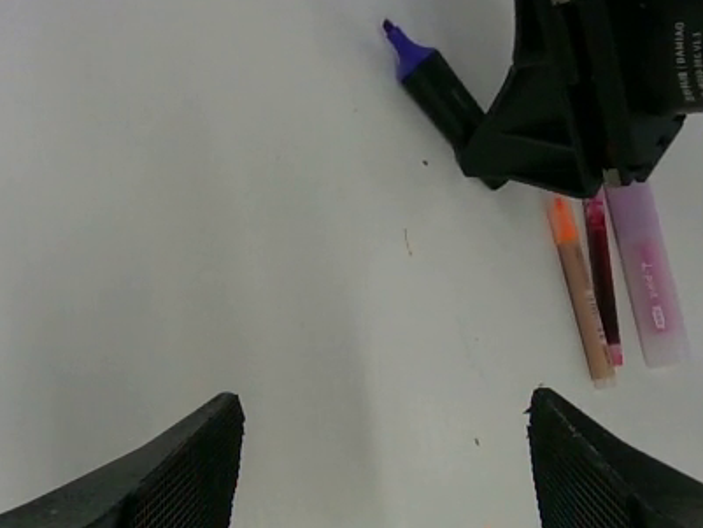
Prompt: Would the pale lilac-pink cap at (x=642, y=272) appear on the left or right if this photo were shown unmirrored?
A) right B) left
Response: A) right

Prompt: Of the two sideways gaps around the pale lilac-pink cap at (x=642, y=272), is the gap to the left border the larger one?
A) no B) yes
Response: B) yes

